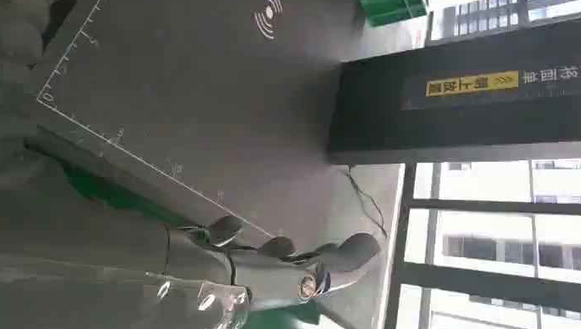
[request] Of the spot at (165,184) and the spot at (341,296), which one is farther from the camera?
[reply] the spot at (341,296)
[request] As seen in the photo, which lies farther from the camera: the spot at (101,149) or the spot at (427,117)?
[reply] the spot at (427,117)
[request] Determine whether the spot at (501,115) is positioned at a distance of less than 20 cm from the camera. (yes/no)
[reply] no
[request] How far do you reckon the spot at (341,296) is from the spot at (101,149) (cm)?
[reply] approximately 46.8 cm
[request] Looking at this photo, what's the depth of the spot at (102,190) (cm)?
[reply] approximately 23.4 cm
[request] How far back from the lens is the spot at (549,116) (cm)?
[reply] approximately 34.4 cm
